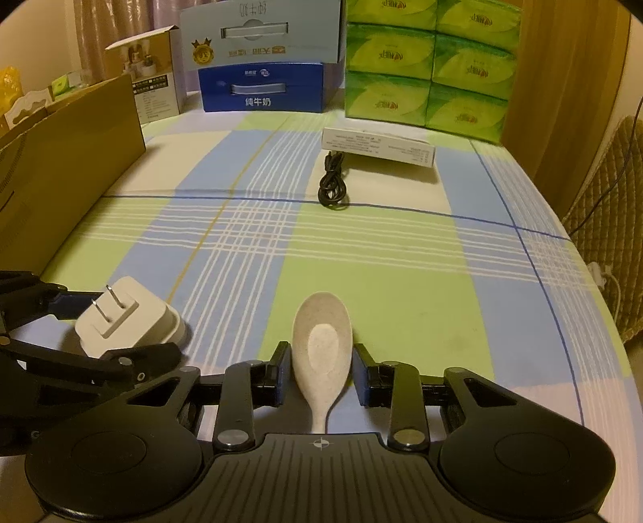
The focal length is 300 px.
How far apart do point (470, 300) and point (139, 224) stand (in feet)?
1.000

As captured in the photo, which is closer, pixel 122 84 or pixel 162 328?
pixel 162 328

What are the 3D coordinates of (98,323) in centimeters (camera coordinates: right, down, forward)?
(-13.4, 2.7, 14.3)

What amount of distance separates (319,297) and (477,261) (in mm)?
157

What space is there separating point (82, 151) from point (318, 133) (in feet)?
1.033

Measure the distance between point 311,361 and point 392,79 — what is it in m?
0.428

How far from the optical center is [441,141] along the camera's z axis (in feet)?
1.295

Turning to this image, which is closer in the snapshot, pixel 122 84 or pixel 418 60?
pixel 122 84

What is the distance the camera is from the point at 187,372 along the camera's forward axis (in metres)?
0.088

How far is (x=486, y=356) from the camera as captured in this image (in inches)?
6.76

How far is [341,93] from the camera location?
0.504 m

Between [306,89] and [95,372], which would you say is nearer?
[95,372]

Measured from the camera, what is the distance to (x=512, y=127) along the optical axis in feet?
1.883

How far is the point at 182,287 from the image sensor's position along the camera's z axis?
0.207m

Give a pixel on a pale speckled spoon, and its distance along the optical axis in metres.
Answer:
(322, 346), 0.149 metres

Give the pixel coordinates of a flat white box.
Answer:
(378, 145)

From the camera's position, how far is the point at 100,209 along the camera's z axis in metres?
0.278

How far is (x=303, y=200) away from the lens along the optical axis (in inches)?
11.02

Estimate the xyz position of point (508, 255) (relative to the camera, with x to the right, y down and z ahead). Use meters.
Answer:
(0.173, -0.021, 0.238)
